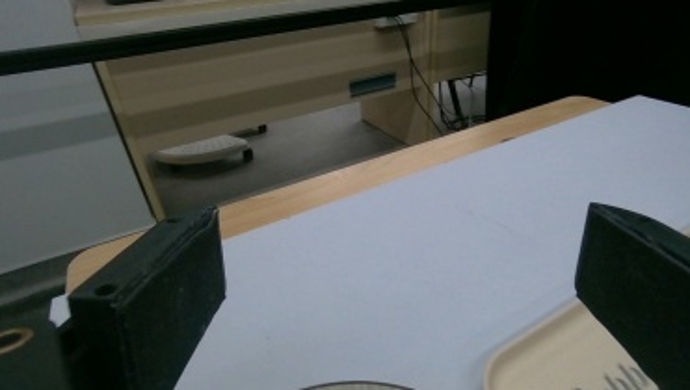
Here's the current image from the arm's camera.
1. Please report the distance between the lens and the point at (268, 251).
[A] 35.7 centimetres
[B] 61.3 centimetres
[A]
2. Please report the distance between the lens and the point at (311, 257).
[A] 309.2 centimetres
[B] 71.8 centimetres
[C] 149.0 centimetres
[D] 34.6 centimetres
[D]
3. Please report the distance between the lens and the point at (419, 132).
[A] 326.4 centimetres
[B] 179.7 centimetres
[B]
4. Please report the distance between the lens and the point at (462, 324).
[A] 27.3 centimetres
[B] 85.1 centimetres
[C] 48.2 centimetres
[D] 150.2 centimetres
[A]
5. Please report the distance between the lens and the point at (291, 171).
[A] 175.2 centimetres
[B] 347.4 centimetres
[A]
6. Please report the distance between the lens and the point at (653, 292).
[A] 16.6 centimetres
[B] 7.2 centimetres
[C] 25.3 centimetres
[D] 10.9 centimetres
[B]
